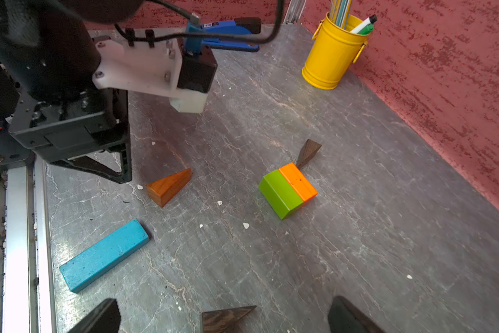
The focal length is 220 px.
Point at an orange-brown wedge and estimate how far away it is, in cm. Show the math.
Location: (170, 186)
Opposite edges: (149, 198), (188, 181)
Size in the image = sqrt((188 - 149)**2 + (198 - 181)**2) = 43 px
True size ~ 5.9 cm
Distance from the camera = focal length * true size / size in the image = 220 * 5.9 / 43 = 30.2 cm
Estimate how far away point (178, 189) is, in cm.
31.1
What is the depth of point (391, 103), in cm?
55.2
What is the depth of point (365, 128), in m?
0.469
